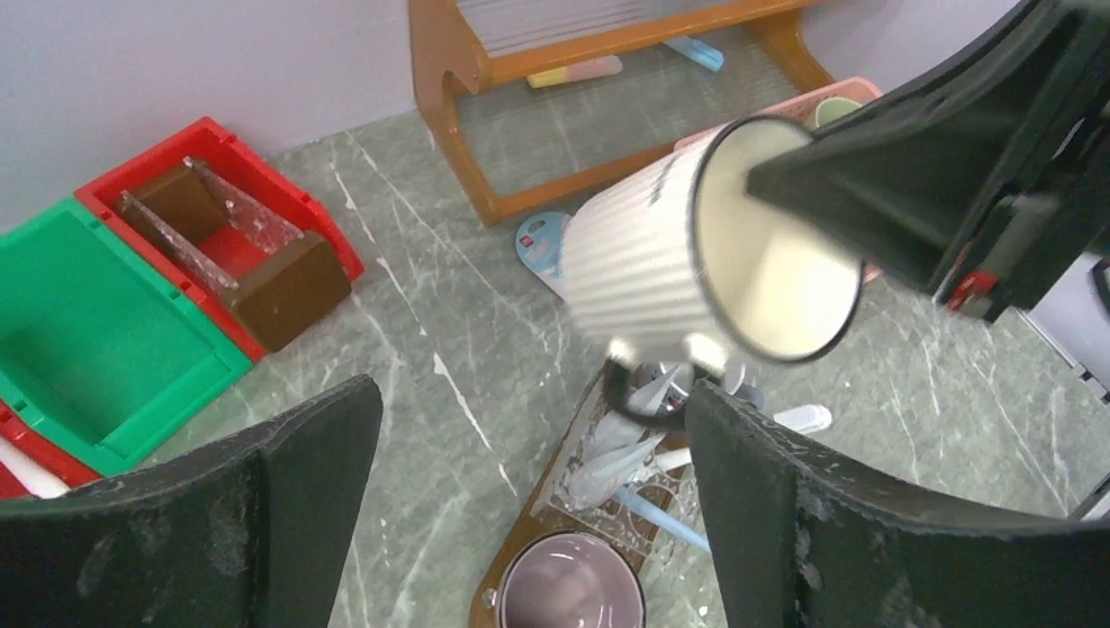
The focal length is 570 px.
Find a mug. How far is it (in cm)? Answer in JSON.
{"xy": [707, 284], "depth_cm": 17.8}
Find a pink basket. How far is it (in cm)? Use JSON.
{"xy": [858, 88], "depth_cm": 64.8}
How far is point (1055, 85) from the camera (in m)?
0.13
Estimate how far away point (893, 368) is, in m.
0.58
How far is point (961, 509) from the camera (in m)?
0.07
